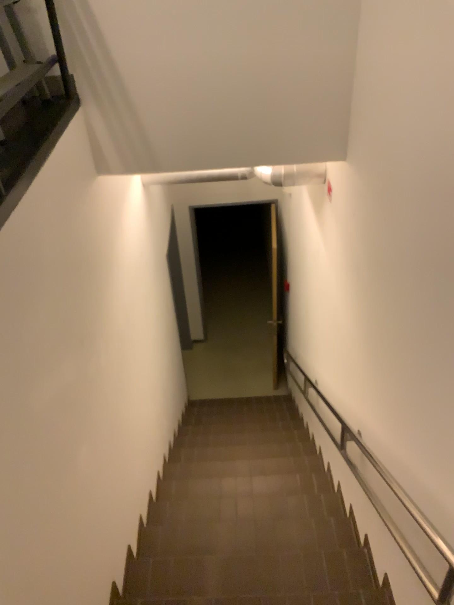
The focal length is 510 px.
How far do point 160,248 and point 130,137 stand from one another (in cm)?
222

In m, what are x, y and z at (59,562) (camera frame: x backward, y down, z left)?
(-1.60, 0.84, 0.53)

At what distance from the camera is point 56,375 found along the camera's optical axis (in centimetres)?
171

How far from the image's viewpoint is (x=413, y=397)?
167 cm

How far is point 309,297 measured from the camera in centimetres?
390

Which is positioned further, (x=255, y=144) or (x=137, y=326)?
(x=137, y=326)

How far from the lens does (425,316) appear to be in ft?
5.04

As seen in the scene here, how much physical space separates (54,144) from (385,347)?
4.74ft

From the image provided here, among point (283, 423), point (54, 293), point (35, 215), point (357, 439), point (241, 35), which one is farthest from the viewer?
point (283, 423)

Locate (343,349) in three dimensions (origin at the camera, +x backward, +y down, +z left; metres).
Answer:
(-2.83, 0.30, -0.65)

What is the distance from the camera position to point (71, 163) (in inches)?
81.1

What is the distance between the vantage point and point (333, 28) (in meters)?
2.11

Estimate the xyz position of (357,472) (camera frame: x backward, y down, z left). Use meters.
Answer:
(-2.54, 0.88, -0.65)

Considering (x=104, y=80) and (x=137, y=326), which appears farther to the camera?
(x=137, y=326)

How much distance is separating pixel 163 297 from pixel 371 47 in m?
3.03

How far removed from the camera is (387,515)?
6.78ft

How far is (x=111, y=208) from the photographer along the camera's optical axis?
108 inches

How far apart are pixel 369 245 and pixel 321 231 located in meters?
1.15

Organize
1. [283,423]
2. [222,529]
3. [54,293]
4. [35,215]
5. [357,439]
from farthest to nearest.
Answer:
[283,423] → [222,529] → [357,439] → [54,293] → [35,215]

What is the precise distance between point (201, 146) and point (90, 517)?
166 cm

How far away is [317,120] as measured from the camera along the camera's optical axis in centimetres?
232

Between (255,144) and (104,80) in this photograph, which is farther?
(255,144)

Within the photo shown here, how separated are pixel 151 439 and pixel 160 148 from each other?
6.27 ft
